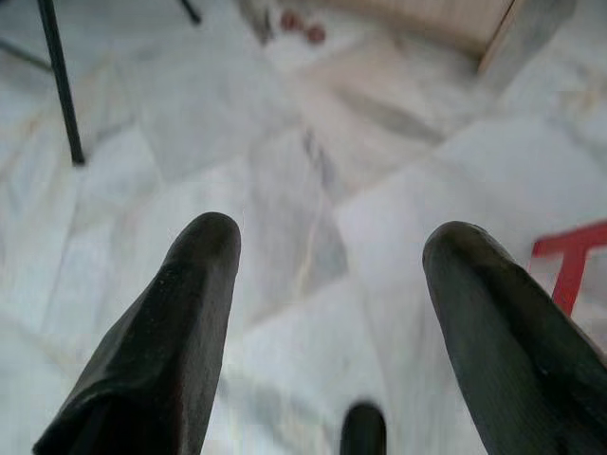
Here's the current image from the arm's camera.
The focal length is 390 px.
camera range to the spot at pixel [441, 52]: 86 cm
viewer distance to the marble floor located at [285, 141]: 81 cm
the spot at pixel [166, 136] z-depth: 83 cm
